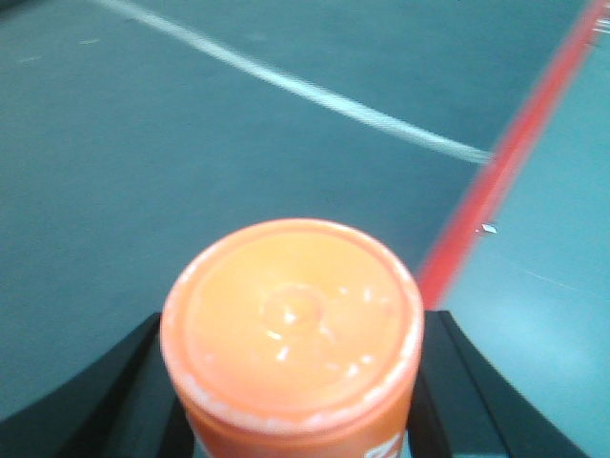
is the spot at pixel 47,343 closer than 760mm to the camera
True or false? True.
Distance to the spot at pixel 270,138 exceeds distance to the spot at pixel 368,408 by how much in millimetres? Use a full sentence. Behind the spot at pixel 368,408, at a greater camera distance, sits the spot at pixel 270,138, by 535mm.
How far is the spot at pixel 392,124 from where the picture was taken in millimetres? Use a full sentence. The camera is separated from the spot at pixel 392,124 by 620mm.
What's the depth of the spot at pixel 111,388 in this frame in millimetres? Use a full sentence. The spot at pixel 111,388 is at a depth of 84mm.
I need to know if the spot at pixel 297,181 is closer than 400mm to the camera. True or false? False.
Can you tell how far the spot at pixel 277,170 is from the camera in millimetres? Use a full sentence. The distance from the camera to the spot at pixel 277,170 comes out to 571mm.
Tell me how far it is between the spot at pixel 392,124 and the spot at pixel 270,138. I need it in millimetres. Use a full sentence. The straight-line distance between the spot at pixel 392,124 and the spot at pixel 270,138 is 162mm.
